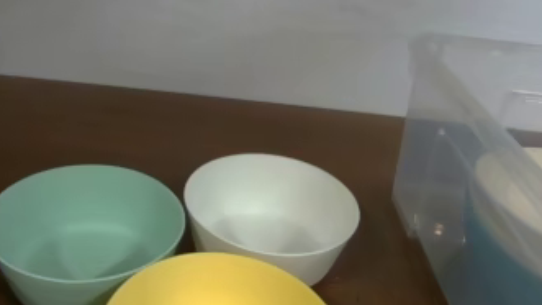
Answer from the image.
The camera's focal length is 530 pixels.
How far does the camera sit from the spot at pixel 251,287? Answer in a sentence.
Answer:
The spot at pixel 251,287 appears at a camera distance of 29.8 centimetres.
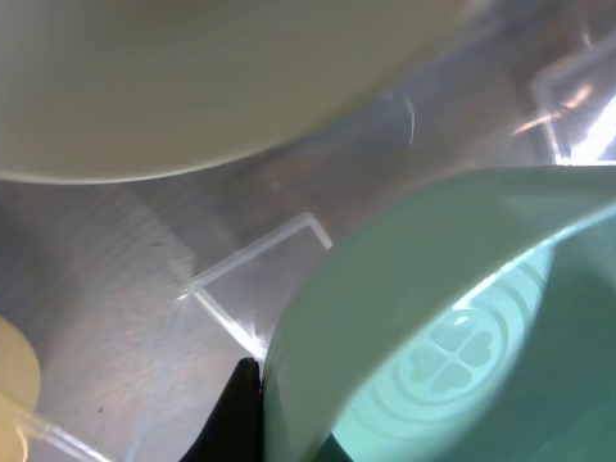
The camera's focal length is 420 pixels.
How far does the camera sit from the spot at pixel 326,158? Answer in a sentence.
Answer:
The spot at pixel 326,158 appears at a camera distance of 18.0 centimetres.
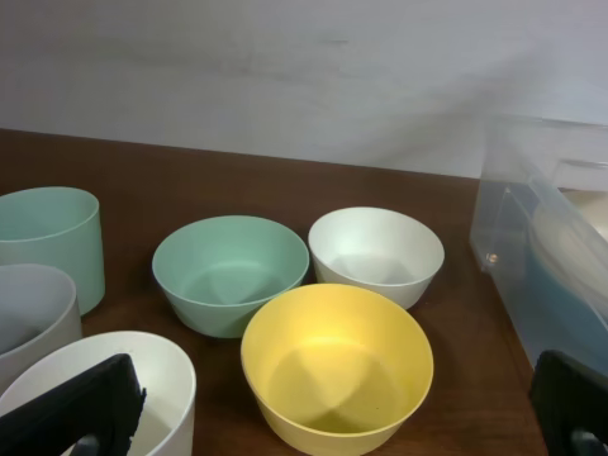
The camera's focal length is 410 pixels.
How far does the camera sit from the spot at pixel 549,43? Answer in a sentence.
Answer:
The spot at pixel 549,43 appears at a camera distance of 50.1 centimetres.
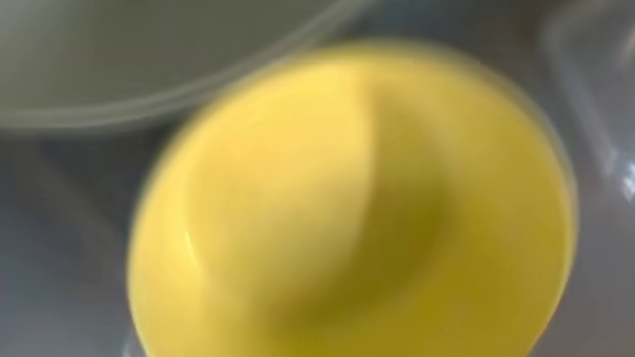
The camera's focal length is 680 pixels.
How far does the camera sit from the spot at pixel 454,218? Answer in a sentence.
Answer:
The spot at pixel 454,218 appears at a camera distance of 24.1 centimetres.
